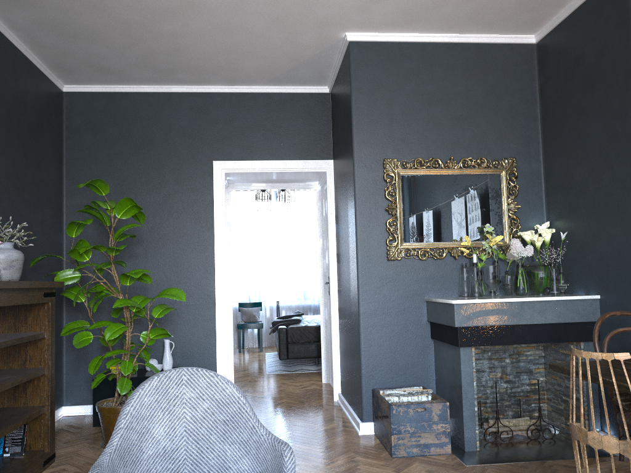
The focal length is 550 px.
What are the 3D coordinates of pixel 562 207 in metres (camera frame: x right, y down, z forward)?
(1.81, -0.27, 4.01)

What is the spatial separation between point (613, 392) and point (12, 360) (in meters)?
3.45

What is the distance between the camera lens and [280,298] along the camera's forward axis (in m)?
9.65

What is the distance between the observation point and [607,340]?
2.69 meters

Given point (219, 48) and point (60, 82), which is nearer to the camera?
point (219, 48)

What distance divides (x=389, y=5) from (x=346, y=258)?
1958 millimetres

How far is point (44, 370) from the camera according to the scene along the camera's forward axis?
3493 mm

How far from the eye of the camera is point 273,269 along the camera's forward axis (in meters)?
9.67

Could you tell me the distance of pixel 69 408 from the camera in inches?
191

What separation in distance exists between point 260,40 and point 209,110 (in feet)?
3.76

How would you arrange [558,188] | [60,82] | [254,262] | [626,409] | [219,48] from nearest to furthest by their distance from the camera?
[626,409]
[558,188]
[219,48]
[60,82]
[254,262]

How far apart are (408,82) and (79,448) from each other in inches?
141

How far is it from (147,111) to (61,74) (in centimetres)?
77

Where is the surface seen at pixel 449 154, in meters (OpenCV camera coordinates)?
(1.03, -0.69, 4.20)

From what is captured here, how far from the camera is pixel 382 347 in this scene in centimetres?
405

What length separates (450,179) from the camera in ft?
13.7

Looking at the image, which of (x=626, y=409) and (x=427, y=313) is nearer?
(x=626, y=409)

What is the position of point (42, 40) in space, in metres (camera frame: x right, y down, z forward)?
(-2.06, -1.55, 4.13)

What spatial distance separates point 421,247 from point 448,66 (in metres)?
1.44

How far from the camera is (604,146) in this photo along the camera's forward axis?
11.5 ft

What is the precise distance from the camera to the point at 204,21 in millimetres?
3916

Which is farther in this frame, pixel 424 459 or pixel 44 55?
pixel 44 55

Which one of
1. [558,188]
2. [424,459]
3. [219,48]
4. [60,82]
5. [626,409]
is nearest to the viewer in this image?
[626,409]
